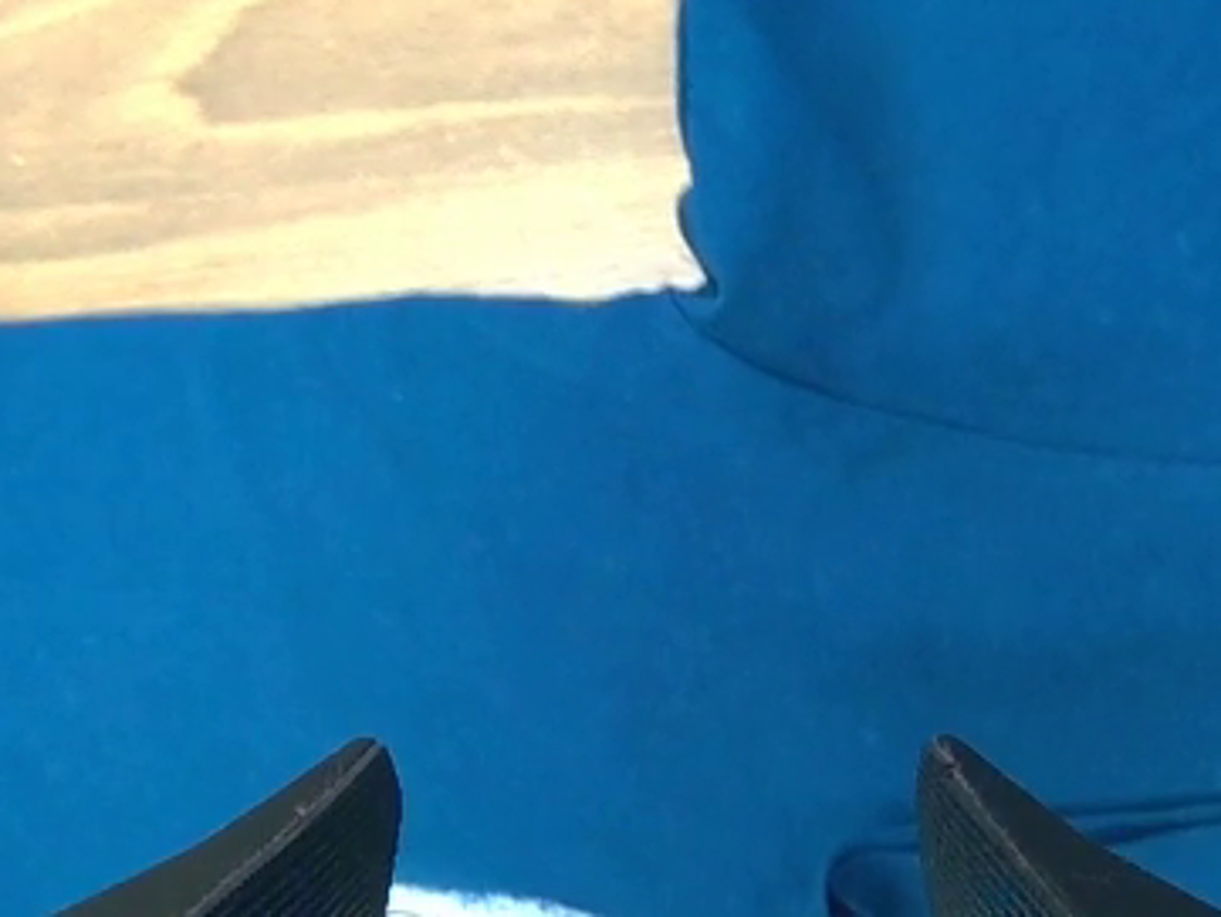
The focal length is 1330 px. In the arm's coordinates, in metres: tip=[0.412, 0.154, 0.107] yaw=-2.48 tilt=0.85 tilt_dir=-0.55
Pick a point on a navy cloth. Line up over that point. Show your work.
Navy cloth: at (1215, 384)
Where the gripper would land: (854, 661)
Error right in the image: about 0.057 m
Error up in the image: about 0.046 m
Image right, in the arm's axes = (cos(yaw), sin(yaw)) = (cos(-2.48), sin(-2.48)) = (-0.789, -0.614)
Image up, in the arm's axes = (-sin(yaw), cos(yaw)) = (0.614, -0.789)
Move = error right * image right + error up * image up = 0.057 * (-0.789, -0.614) + 0.046 * (0.614, -0.789) = (-0.017, -0.071) m
Goal = tip + move = (0.412, 0.154) + (-0.017, -0.071) = (0.395, 0.083) m
Distance to move = sqrt((-0.017)^2 + (-0.071)^2) = 0.073 m
Already lined up (within 0.02 m)? 0.073 >= 0.02, so no
